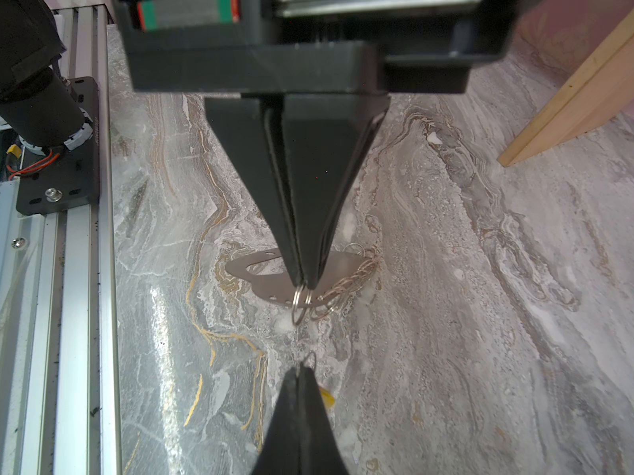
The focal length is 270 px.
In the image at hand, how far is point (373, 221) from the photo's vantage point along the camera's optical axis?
0.29 m

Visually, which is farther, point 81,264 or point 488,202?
point 488,202

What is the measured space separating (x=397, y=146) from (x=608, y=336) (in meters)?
0.26

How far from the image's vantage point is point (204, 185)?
286mm

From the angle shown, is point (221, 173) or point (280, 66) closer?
point (280, 66)

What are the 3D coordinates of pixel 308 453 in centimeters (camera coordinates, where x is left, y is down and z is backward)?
(0.2, 4.6, -6.2)

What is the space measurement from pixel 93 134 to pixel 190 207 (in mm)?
151

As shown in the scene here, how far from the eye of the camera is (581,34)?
1.551 feet

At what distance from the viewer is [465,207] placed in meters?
0.31

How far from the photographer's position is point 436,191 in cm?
31.8

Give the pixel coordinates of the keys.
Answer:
(327, 396)

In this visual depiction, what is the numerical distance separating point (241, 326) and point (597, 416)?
0.29 meters

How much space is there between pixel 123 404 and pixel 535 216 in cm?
43.0

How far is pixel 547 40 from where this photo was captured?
51.0 cm

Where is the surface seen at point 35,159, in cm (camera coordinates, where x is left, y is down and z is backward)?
(30.3, -7.9, -26.4)

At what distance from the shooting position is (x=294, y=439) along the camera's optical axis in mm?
65

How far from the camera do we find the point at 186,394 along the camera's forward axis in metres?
0.20

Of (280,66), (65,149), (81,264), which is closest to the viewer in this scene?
(280,66)
